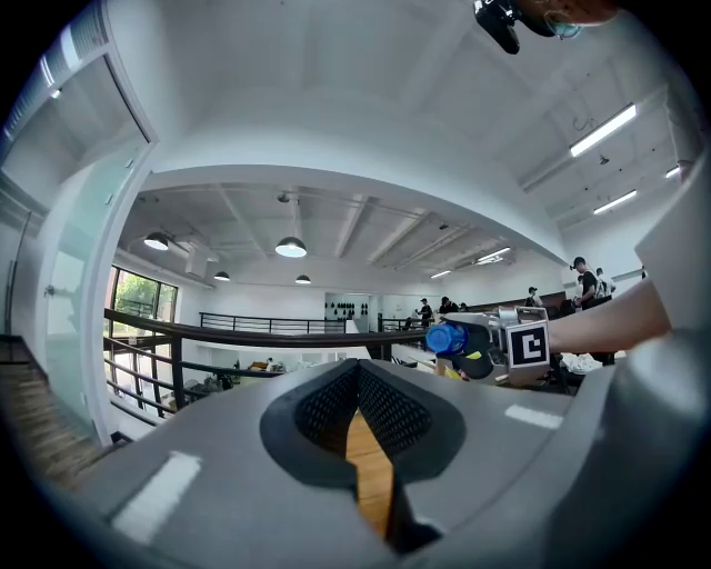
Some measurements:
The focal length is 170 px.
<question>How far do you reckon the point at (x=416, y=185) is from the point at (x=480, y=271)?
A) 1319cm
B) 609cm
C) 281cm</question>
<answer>B</answer>
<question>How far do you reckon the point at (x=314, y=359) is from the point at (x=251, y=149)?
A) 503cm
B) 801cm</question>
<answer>B</answer>
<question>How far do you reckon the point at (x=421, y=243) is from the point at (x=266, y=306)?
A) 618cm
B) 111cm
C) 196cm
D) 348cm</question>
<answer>A</answer>
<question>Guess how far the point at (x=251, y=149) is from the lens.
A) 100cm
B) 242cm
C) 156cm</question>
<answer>A</answer>
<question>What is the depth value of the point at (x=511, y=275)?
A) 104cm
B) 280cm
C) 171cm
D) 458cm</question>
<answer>D</answer>
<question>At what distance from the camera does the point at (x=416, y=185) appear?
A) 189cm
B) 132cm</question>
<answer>B</answer>
